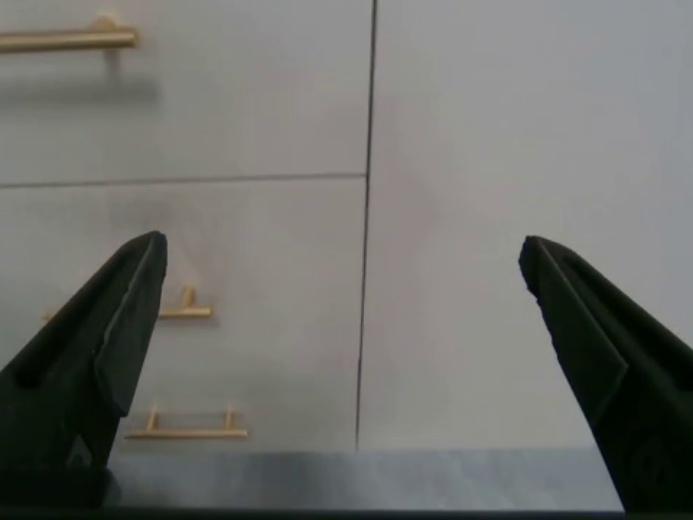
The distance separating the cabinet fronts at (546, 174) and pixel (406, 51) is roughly 0.162 meters.
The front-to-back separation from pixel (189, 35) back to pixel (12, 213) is 0.078 meters.
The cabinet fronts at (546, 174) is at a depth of 0.388 meters.
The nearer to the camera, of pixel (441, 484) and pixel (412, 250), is pixel (412, 250).
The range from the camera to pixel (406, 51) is 0.304 meters.
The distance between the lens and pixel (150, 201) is 0.365 meters.
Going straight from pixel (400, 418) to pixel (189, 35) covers 0.555 meters.
